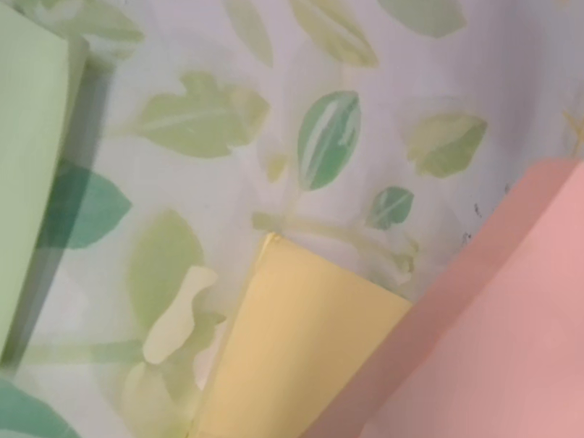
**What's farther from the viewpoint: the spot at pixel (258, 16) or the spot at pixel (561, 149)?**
spot at pixel (561, 149)

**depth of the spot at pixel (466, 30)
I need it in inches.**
8.0

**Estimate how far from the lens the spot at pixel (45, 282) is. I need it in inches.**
5.5

